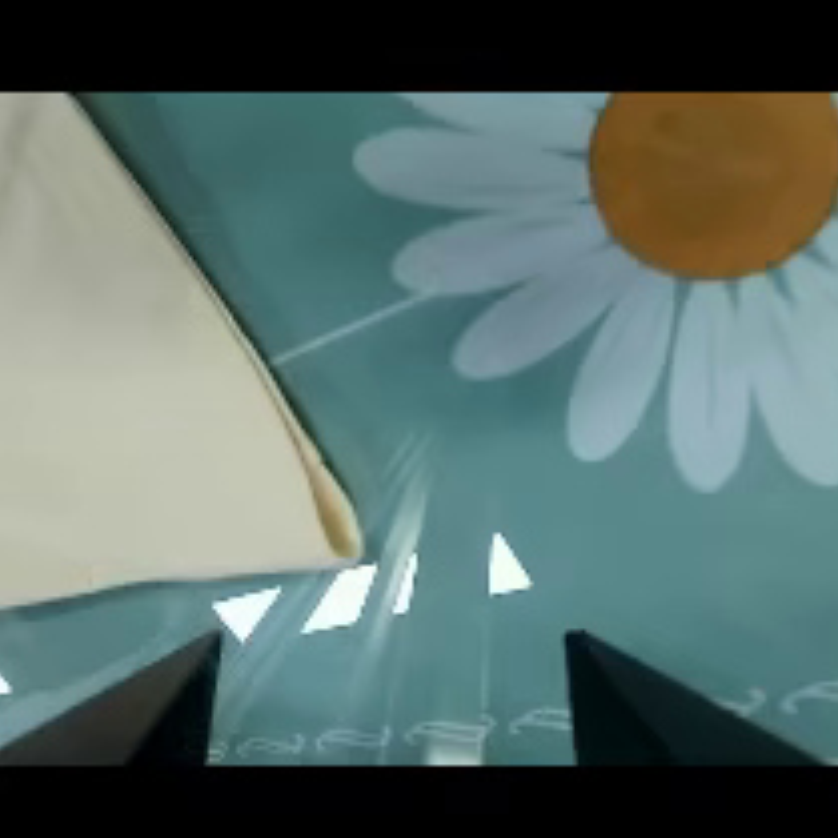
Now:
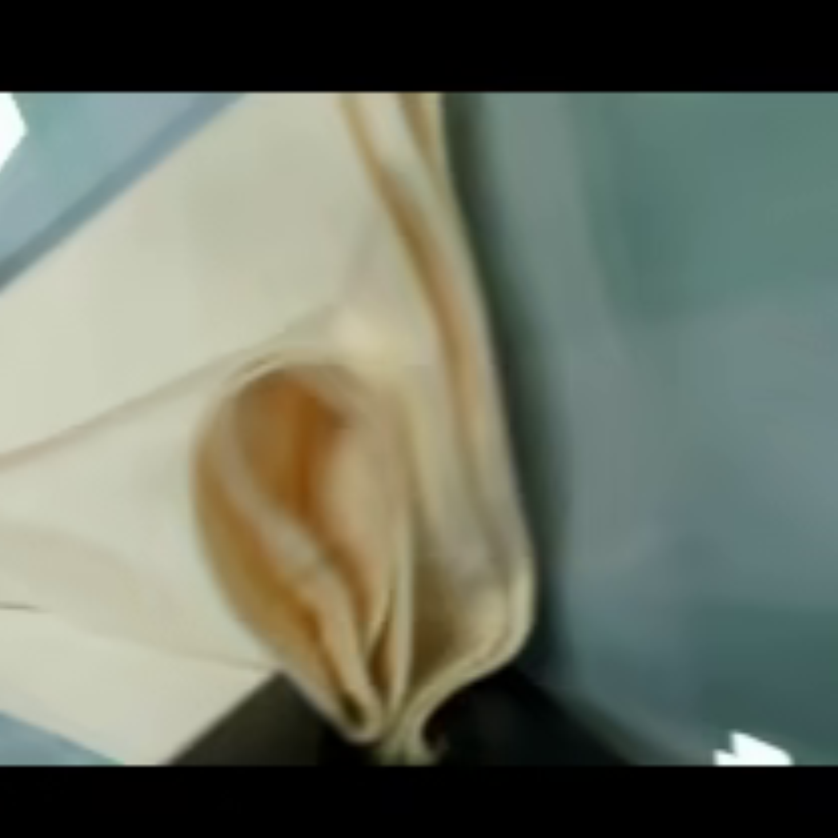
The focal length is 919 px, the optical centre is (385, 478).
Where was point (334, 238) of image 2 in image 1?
out of view
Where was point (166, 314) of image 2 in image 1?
out of view
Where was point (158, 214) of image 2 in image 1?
out of view
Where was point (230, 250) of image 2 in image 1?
out of view
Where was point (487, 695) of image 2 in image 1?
on the gripper
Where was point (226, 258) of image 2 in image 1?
out of view
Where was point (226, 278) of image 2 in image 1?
out of view
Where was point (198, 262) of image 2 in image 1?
out of view
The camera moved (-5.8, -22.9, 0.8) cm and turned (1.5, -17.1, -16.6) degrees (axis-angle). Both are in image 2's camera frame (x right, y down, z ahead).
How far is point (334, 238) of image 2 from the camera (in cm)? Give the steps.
Same point in image 1: out of view, so can't triangulate
Depth by eye ≈ 16.9 cm
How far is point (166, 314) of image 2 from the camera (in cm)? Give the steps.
Same point in image 1: out of view, so can't triangulate
Depth by eye ≈ 20.1 cm
